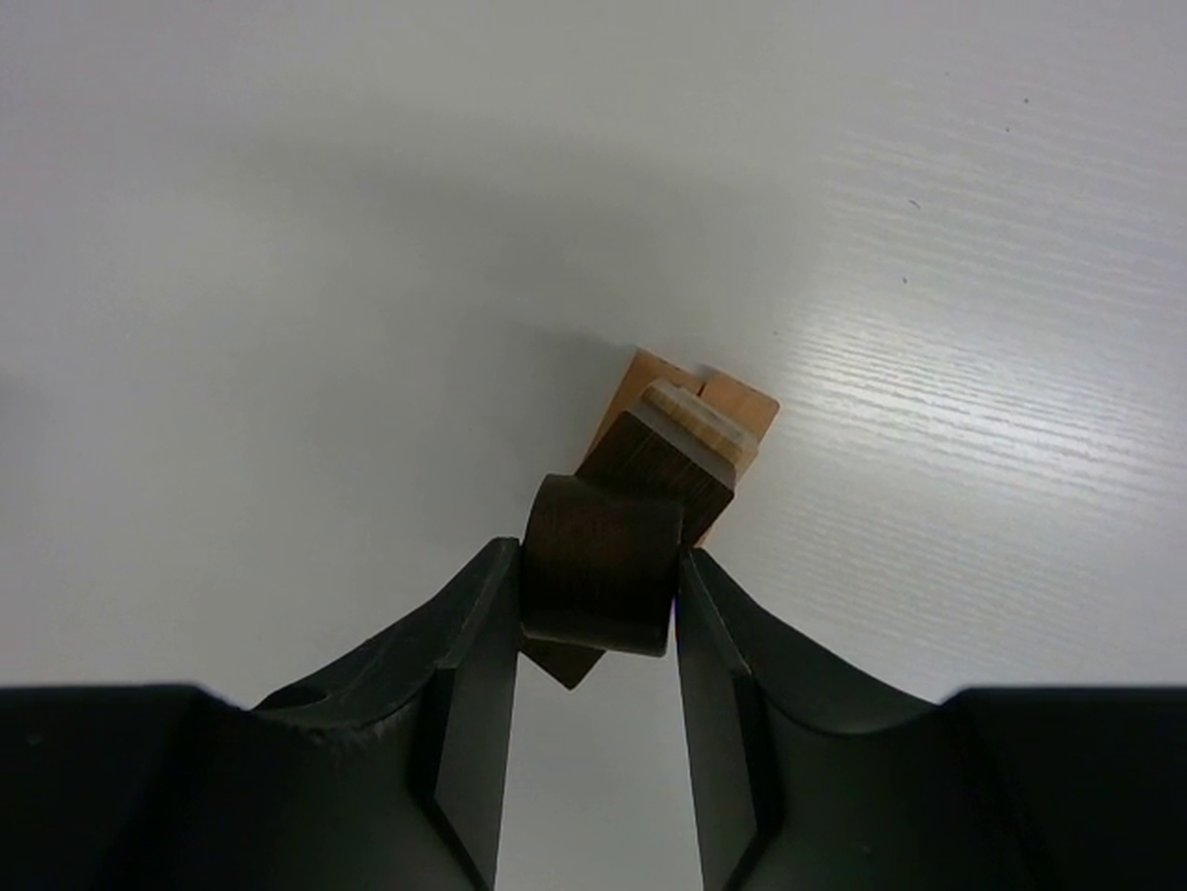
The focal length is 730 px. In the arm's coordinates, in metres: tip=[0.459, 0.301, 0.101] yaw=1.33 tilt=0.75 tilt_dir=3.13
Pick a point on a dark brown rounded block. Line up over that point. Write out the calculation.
Dark brown rounded block: at (599, 546)
Spot straight below the gripper: (593, 560)
Error right in the image ≈ 0.003 m
Error up in the image ≈ 0.005 m
Image right, in the arm's axes = (cos(yaw), sin(yaw)) = (cos(1.33), sin(1.33)) = (0.238, 0.971)
Image up, in the arm's axes = (-sin(yaw), cos(yaw)) = (-0.971, 0.238)
Move = error right · image right + error up · image up = 0.003 · (0.238, 0.971) + 0.005 · (-0.971, 0.238) = (-0.004, 0.004) m
Target = tip + move = (0.459, 0.301) + (-0.004, 0.004) = (0.455, 0.305) m
Length of the move = √((-0.004)² + 0.004²) = 0.006 m
Lined up before the move (within 0.02 m)? 0.006 < 0.02, so yes
